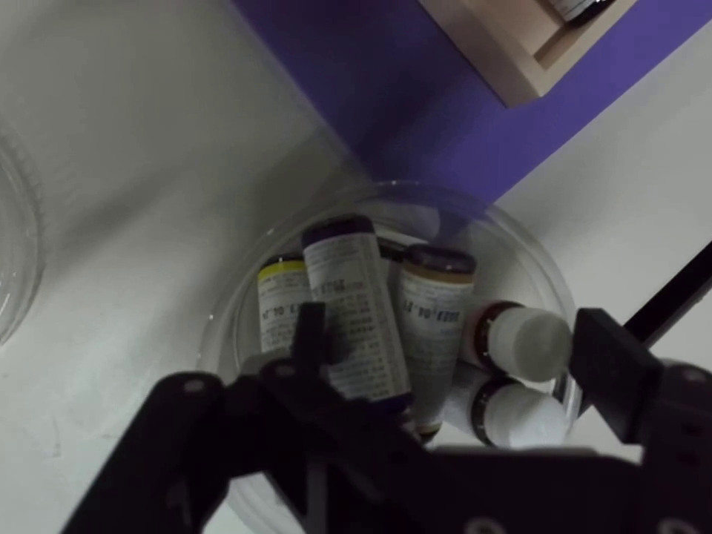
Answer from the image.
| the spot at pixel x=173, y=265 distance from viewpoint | 21.1 centimetres |
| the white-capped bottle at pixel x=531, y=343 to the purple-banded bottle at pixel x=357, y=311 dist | 5.3 centimetres |
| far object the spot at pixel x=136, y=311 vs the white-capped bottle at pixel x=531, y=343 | The spot at pixel x=136, y=311 |
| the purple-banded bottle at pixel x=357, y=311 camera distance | 16.2 centimetres |
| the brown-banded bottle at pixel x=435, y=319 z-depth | 16.8 centimetres |
